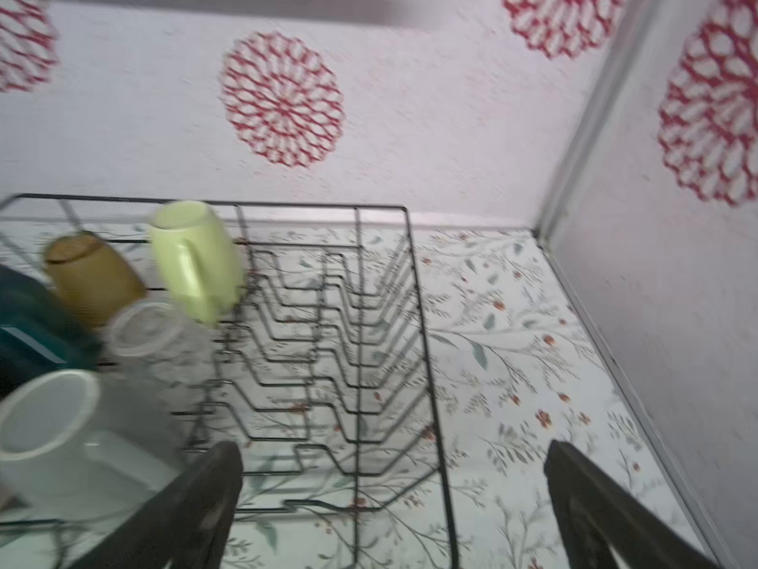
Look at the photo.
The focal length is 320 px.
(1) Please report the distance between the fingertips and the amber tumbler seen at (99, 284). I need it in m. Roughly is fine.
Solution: 0.40 meters
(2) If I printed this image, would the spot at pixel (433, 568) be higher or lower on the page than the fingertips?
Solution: Lower
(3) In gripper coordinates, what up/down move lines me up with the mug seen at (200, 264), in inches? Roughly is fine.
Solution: 2 inches down
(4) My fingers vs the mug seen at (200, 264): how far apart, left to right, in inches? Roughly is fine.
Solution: 8 inches left
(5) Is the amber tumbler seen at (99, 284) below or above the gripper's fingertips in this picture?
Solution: Above
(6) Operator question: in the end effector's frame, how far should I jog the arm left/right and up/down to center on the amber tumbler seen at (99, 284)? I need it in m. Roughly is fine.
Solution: 0.32 meters left, 0.07 meters down
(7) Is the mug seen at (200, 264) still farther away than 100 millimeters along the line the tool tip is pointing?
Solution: Yes
